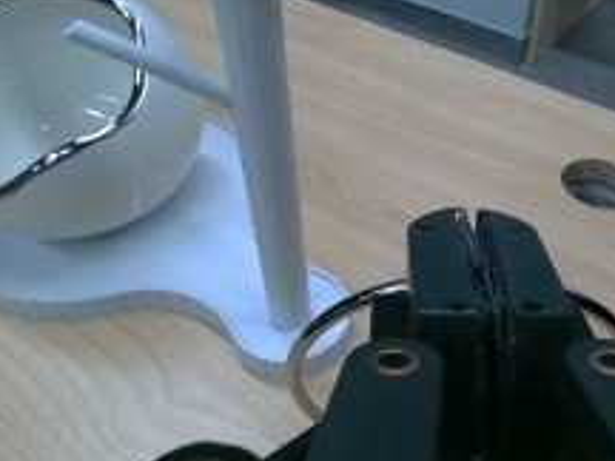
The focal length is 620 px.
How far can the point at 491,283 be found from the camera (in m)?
0.089

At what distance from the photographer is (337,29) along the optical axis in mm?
532

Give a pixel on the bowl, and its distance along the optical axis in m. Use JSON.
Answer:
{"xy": [44, 123], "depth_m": 0.376}

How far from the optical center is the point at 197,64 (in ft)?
1.642

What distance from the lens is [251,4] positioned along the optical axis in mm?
183

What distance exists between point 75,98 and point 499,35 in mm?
1449

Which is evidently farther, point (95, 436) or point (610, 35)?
point (610, 35)

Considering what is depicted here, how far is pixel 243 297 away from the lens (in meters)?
0.313

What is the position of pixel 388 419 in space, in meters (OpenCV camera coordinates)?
(0.008, 0.019, 0.062)

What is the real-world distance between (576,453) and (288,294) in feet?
0.716

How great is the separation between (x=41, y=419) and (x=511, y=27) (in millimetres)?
1557

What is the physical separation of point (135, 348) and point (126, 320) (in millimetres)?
19

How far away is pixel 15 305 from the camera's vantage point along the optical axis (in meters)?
0.328

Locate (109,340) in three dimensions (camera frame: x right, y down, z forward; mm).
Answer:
(-93, 53, 318)

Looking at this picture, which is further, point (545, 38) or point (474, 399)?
point (545, 38)

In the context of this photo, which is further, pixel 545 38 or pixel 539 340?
pixel 545 38

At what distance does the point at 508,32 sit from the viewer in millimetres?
1573

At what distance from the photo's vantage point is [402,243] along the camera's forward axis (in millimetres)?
347
